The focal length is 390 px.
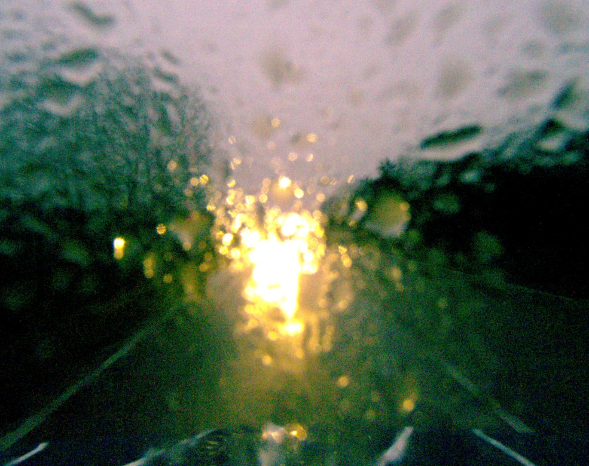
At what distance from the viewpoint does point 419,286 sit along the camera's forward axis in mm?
10665

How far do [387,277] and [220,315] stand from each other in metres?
6.77

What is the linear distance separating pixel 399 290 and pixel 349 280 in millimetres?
2273

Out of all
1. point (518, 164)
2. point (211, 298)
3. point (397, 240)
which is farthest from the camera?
point (397, 240)

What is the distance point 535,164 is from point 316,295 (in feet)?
49.4

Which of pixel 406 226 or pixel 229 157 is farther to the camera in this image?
pixel 229 157

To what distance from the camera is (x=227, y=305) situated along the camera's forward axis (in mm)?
8397

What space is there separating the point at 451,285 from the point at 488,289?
1.06 m

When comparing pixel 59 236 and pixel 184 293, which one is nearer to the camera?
pixel 184 293

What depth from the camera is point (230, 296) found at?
31.4 feet

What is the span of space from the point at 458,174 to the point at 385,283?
51.4 ft

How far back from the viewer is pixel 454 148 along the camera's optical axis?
28345mm

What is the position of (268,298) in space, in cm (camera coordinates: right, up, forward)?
(-65, -155, 915)

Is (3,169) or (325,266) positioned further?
(3,169)

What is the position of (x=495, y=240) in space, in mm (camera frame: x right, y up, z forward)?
(9185, -362, 18473)

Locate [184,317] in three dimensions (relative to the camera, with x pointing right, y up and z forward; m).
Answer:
(-2.15, -1.63, 7.46)

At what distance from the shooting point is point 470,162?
83.6 feet

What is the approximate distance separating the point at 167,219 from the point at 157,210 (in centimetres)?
561

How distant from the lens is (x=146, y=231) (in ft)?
122

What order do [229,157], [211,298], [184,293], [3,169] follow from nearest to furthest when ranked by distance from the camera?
1. [211,298]
2. [184,293]
3. [3,169]
4. [229,157]

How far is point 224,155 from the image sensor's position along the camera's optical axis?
4168 cm

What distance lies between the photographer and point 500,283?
10.9m

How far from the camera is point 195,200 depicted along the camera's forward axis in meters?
39.1
